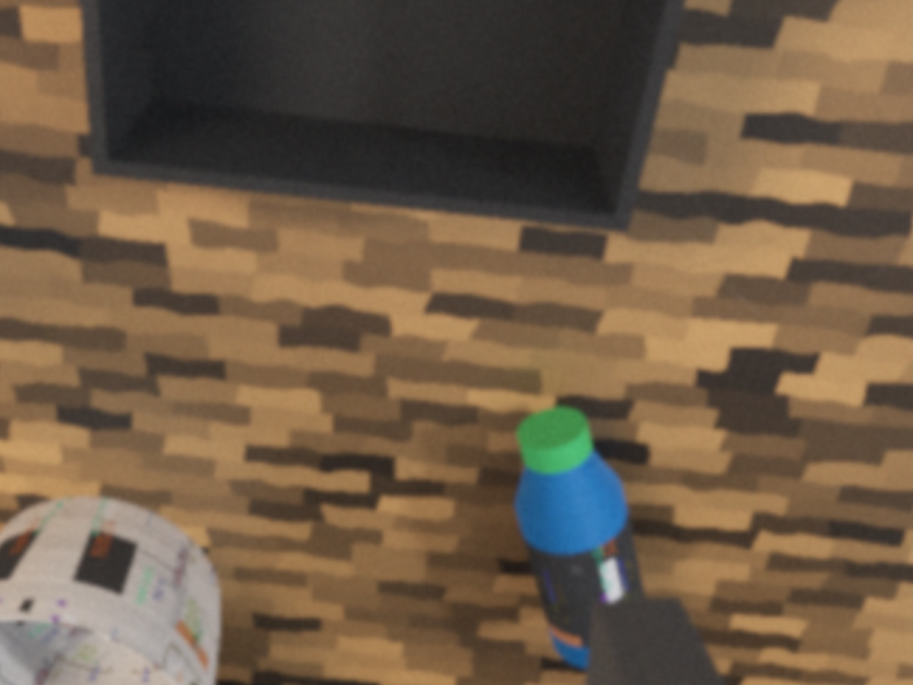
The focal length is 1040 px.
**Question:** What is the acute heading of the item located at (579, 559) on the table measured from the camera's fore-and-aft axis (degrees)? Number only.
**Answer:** 13

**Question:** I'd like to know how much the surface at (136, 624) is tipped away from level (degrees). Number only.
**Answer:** 89

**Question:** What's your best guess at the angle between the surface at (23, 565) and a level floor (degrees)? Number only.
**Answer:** 86

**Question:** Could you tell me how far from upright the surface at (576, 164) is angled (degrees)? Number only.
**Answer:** 0

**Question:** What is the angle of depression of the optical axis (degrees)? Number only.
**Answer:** 60

